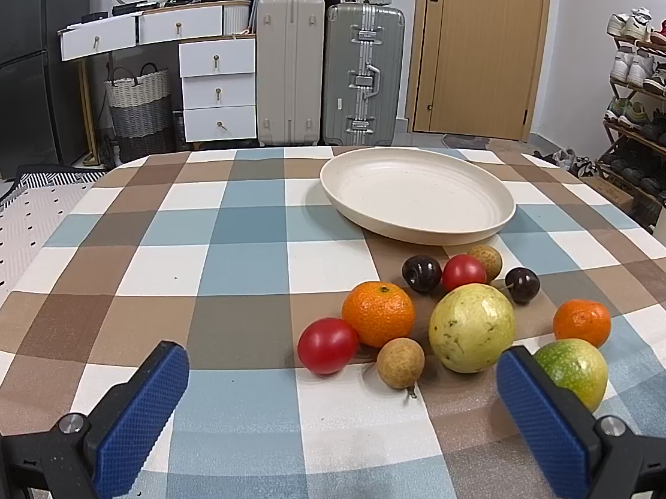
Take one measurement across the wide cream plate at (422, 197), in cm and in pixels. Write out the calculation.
True size ≈ 21.9 cm
Edges: (321, 180), (514, 212)
Apparent size = √((514 − 321)² + (212 − 180)²) = 196 px
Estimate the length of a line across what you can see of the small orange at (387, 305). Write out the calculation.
True size ≈ 4.0 cm
Edges: (356, 331), (405, 292)
Apparent size = √((405 − 356)² + (331 − 292)²) = 63 px
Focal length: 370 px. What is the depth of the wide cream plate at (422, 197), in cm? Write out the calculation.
Distance from the camera = focal length × true size ÷ apparent size = 370 × 21.9 ÷ 196 = 41.3 cm
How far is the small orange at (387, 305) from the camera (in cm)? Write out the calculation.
Distance from the camera = focal length × true size ÷ apparent size = 370 × 4.0 ÷ 63 = 23.5 cm
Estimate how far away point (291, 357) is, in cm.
23.2
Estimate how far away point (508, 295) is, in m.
0.297
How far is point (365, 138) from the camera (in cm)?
201.0
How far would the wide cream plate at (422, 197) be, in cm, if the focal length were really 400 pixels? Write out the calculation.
Distance from the camera = focal length × true size ÷ apparent size = 400 × 21.9 ÷ 196 = 44.7 cm
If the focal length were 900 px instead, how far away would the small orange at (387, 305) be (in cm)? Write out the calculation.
Distance from the camera = focal length × true size ÷ apparent size = 900 × 4.0 ÷ 63 = 57.1 cm
